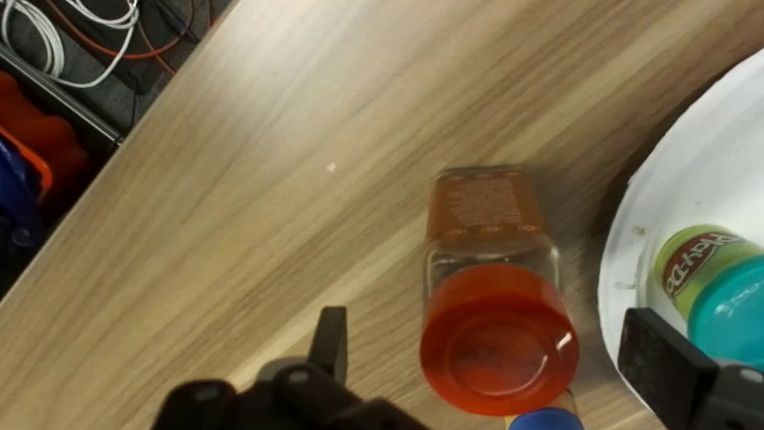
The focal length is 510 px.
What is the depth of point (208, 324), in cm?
28.3
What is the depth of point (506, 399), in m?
0.146
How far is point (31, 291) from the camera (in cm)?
28.7
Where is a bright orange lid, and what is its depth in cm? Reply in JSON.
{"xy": [500, 347], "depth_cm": 13.8}
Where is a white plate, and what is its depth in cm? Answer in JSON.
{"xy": [737, 171], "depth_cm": 21.3}
